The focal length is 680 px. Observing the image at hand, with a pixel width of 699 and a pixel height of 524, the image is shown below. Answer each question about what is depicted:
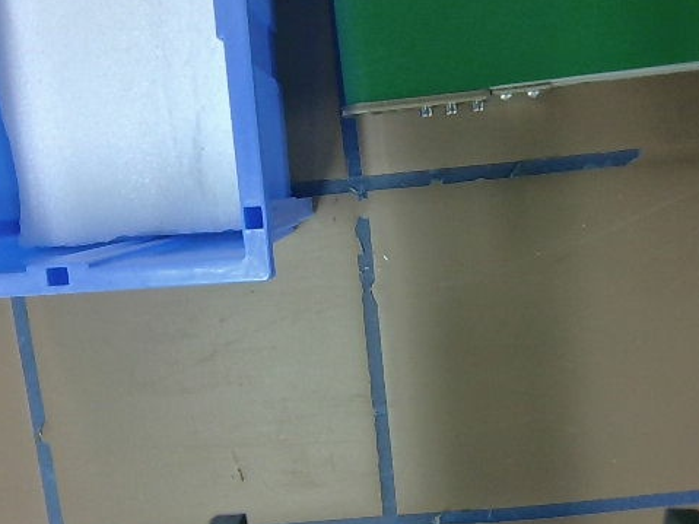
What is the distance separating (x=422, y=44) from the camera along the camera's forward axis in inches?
14.30

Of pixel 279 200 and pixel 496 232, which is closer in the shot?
pixel 279 200

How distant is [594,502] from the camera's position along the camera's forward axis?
1.506 ft

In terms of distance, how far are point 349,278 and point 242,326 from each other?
80 millimetres

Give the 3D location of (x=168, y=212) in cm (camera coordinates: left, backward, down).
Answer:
(11.1, -42.9, -3.0)

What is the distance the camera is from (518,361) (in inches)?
17.80

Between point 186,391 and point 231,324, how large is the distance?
0.058m

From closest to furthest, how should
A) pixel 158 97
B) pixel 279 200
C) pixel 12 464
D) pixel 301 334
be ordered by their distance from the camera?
pixel 279 200
pixel 158 97
pixel 301 334
pixel 12 464

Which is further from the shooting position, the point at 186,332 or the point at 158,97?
the point at 186,332

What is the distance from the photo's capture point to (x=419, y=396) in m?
0.461

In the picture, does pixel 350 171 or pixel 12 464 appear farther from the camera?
pixel 12 464

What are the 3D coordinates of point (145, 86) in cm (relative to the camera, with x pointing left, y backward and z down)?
(12.3, -42.2, -10.5)

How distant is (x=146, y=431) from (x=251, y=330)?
0.345ft

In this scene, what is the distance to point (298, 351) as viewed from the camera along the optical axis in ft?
1.526

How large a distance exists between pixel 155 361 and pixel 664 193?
0.360 metres

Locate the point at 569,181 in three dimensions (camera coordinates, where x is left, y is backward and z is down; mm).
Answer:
(-144, -435, -53)

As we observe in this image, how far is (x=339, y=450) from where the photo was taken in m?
0.471

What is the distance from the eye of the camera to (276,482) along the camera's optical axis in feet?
1.568

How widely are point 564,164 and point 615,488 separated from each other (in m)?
0.228

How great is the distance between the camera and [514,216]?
0.441 meters

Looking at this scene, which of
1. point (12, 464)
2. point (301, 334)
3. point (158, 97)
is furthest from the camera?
point (12, 464)

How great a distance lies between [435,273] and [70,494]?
304 mm

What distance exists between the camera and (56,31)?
0.423 m
